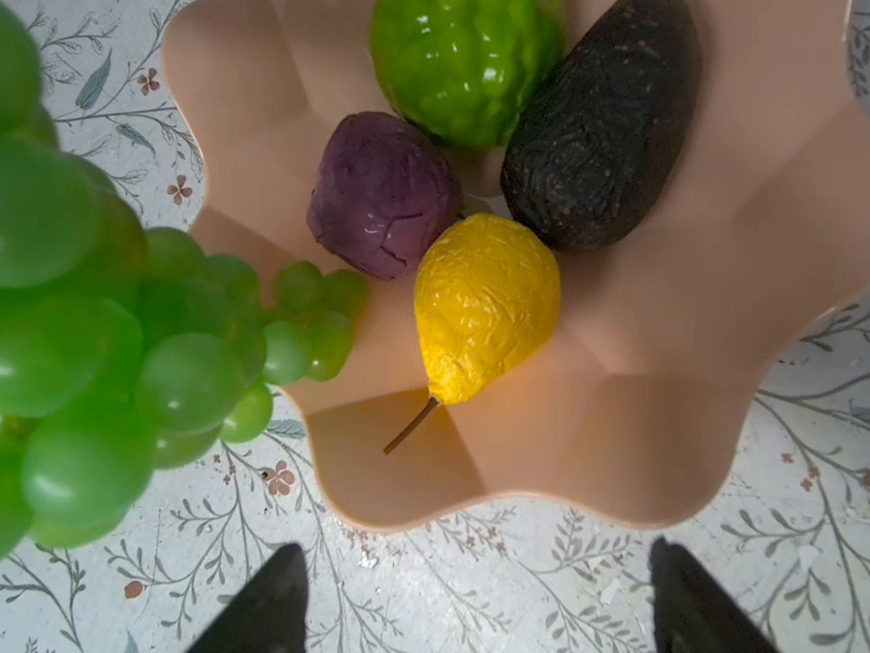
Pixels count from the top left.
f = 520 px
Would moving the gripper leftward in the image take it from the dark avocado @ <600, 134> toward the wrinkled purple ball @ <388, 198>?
yes
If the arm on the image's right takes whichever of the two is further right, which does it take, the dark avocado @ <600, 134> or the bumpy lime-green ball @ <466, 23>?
the dark avocado
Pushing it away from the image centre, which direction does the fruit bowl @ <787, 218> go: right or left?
right
